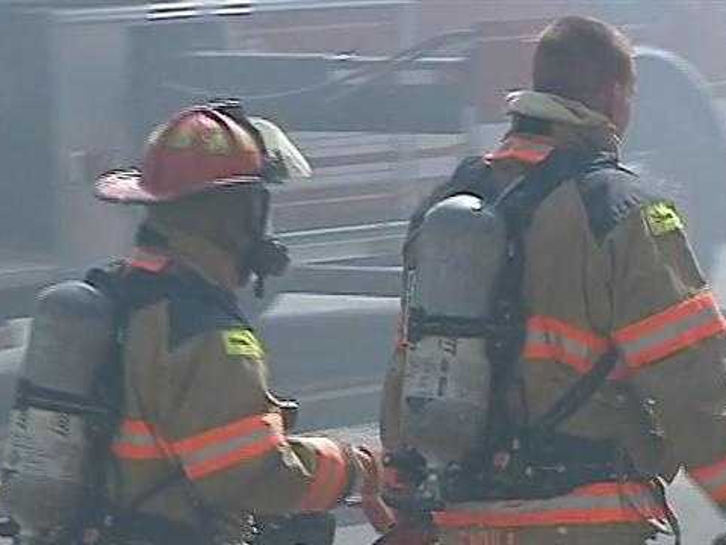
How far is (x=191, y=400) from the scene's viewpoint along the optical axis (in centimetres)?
666

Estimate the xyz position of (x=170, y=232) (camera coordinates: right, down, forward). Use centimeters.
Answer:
(-30, -6, 694)

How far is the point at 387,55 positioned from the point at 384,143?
38 cm

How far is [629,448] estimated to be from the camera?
23.0 ft

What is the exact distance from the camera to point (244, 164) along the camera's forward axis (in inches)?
272

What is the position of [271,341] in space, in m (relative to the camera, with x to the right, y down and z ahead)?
(-0.36, 0.27, 17.63)

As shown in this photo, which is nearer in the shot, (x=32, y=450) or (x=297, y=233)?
(x=32, y=450)

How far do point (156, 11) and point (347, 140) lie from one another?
1.07 metres

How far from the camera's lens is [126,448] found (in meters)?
6.78

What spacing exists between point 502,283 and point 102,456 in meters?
0.68

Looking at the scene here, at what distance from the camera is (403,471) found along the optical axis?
721 cm

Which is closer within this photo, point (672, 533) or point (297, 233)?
point (672, 533)

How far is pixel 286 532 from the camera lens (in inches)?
286

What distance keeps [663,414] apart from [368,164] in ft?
36.4

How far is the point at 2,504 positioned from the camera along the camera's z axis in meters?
6.93

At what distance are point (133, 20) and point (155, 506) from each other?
10.3 meters

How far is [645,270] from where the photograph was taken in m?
6.79

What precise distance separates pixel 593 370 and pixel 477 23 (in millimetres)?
11263

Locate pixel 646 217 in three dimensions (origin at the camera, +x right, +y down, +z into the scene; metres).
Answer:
(0.44, -0.08, 6.83)

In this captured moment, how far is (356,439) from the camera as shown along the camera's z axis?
15563 mm
